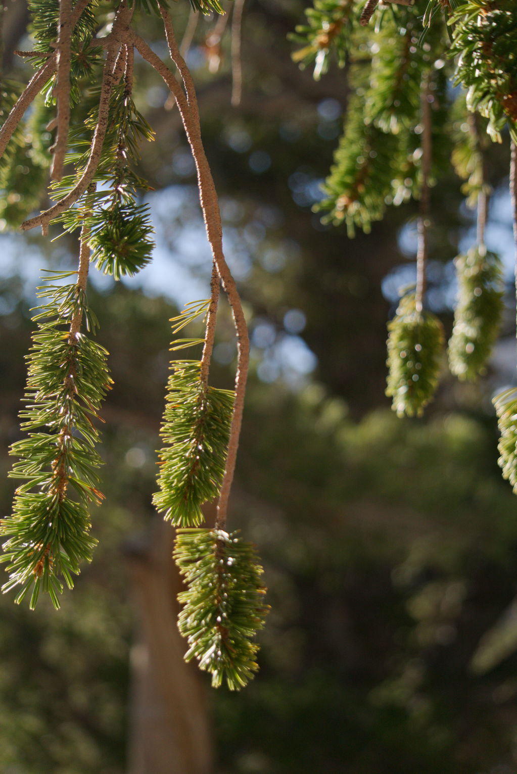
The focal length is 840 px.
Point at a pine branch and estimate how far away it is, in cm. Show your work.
Pixel: (214, 237)
Opposite edges: (164, 12), (222, 527)
Apparent span = √((222 − 164)² + (527 − 12)²) = 518 px
Real span ≈ 27.3 cm
Distance = focal length × real span / apparent span = 840 × 27.3 / 518 = 44.3 cm
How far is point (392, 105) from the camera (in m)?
0.64
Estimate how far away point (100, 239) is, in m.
0.46
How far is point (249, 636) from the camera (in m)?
0.47
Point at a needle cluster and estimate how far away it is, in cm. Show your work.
Pixel: (221, 603)
Opposite edges: (209, 529), (233, 689)
Apparent span = √((233 − 209)² + (689 − 529)²) = 162 px
Real span ≈ 9.0 cm
Distance = focal length × real span / apparent span = 840 × 9.0 / 162 = 46.7 cm
